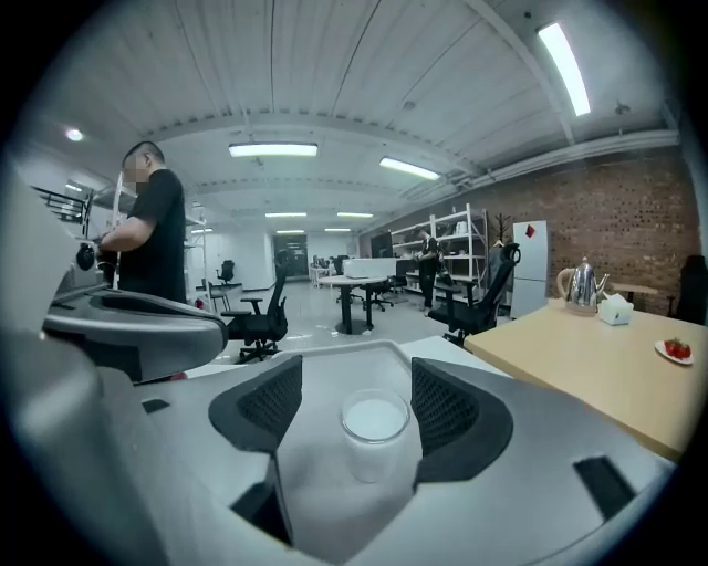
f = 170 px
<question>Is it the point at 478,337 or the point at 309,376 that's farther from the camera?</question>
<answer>the point at 478,337</answer>
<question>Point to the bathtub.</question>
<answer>not visible</answer>
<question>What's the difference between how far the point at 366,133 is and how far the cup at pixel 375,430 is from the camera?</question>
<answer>5.4 feet</answer>
